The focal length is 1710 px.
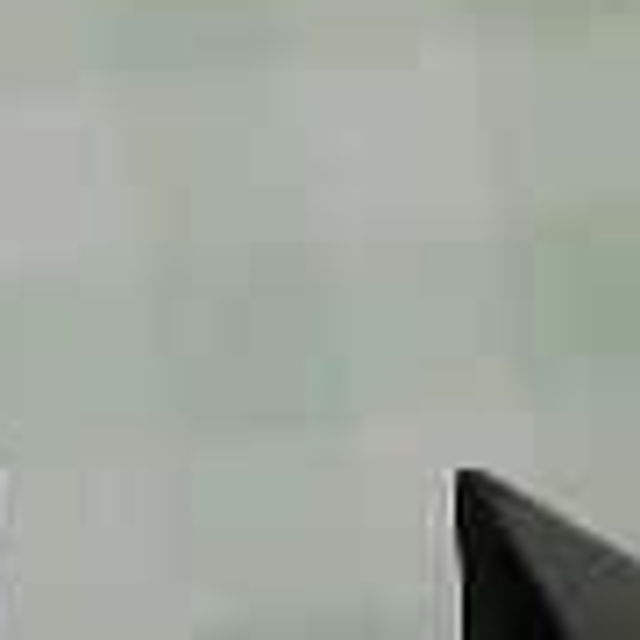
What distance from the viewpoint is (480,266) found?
35.5cm

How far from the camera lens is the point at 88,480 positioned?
1.108 ft

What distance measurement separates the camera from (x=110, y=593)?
339 millimetres

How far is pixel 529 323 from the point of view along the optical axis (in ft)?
1.173

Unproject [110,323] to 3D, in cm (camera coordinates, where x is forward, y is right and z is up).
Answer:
(33.9, -4.2, -0.1)

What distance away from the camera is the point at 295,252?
34.7cm

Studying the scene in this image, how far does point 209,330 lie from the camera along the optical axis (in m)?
0.343

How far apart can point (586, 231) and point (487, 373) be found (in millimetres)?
37

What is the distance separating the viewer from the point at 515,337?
35.7 cm

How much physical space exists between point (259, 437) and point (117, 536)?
0.035m

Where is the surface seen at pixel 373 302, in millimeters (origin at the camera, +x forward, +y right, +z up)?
(350, 11, 4)

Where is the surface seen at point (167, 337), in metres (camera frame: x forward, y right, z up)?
(0.341, -0.031, -0.004)

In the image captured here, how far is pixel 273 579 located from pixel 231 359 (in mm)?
45

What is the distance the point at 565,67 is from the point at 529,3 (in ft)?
0.050

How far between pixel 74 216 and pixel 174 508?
2.42 inches

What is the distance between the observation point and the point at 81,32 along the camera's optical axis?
337 millimetres

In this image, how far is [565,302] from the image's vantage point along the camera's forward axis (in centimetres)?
35.9
